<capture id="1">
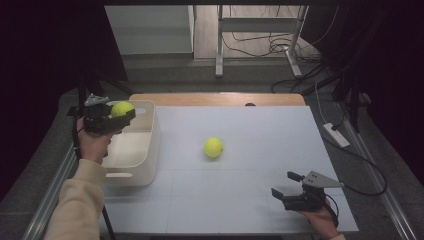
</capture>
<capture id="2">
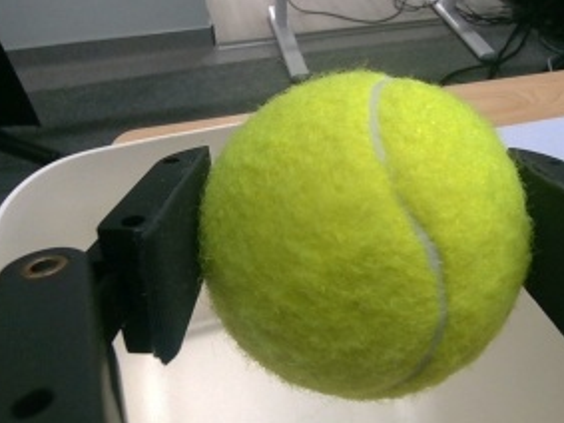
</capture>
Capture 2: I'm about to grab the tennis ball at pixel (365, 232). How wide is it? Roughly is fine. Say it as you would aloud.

Seven centimetres

